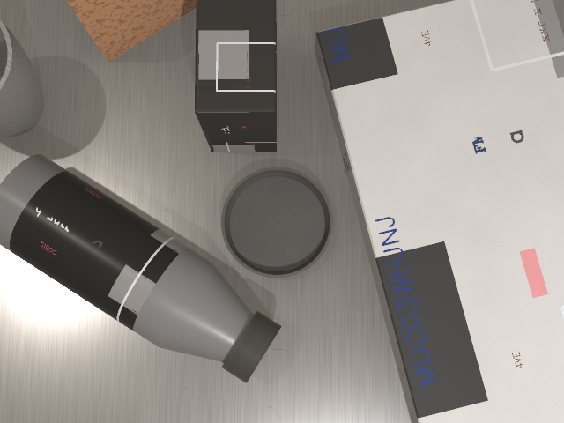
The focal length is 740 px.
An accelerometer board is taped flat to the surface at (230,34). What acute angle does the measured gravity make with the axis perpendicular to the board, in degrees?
0 degrees
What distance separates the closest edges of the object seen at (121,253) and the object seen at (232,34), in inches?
2 inches
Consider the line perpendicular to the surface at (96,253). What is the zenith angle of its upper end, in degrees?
2 degrees
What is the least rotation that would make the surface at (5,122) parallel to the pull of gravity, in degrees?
7 degrees
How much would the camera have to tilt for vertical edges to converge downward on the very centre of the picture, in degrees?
8 degrees
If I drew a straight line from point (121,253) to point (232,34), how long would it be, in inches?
4 inches
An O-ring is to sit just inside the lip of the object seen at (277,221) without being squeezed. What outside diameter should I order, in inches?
2 inches
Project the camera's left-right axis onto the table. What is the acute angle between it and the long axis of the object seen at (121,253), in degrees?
32 degrees
